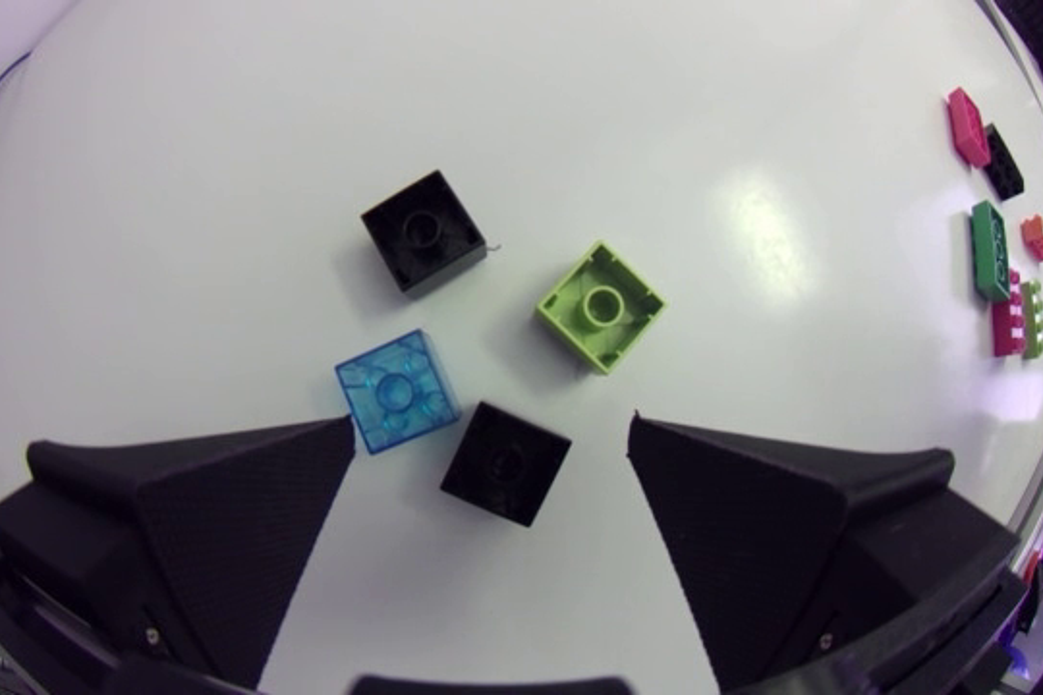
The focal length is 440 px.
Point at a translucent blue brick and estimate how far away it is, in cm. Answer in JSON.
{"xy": [398, 392], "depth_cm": 13.6}
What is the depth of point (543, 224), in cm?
16.2
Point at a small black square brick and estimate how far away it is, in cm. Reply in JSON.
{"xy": [510, 454], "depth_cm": 13.3}
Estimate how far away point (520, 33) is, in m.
0.176
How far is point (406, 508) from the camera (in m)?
0.150
